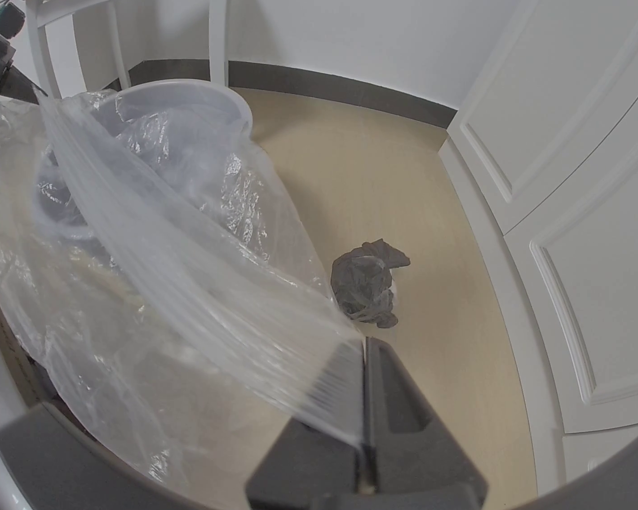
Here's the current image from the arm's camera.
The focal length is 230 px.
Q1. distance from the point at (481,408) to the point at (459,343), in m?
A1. The direct distance between the point at (481,408) and the point at (459,343) works out to 0.127 m.

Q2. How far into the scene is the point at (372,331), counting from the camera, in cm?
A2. The depth of the point at (372,331) is 35.2 cm.

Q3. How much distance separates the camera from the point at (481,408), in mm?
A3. In this image, the depth of the point at (481,408) is roughly 306 mm.

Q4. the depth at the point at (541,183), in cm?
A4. In camera coordinates, the point at (541,183) has a depth of 28.6 cm.

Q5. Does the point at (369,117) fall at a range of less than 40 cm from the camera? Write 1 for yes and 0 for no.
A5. 0

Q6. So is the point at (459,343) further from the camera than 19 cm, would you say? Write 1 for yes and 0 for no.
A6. 1

